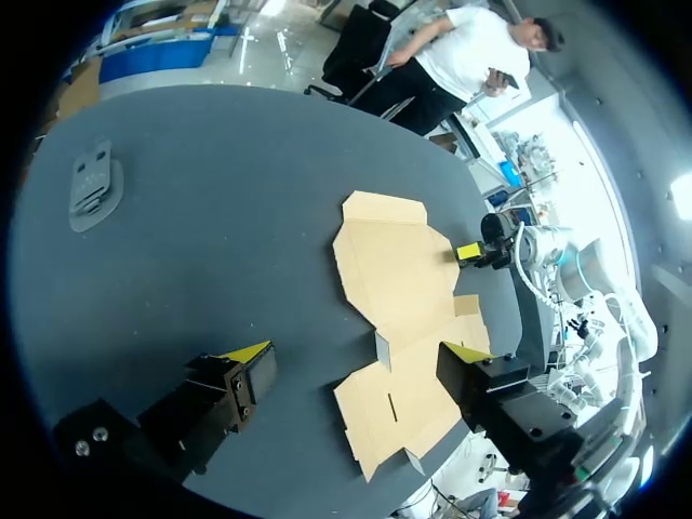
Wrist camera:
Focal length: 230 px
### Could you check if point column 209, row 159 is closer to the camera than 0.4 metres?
Yes.

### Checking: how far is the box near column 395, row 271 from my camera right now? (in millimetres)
312 millimetres.

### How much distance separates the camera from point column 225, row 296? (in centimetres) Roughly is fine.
18 centimetres.

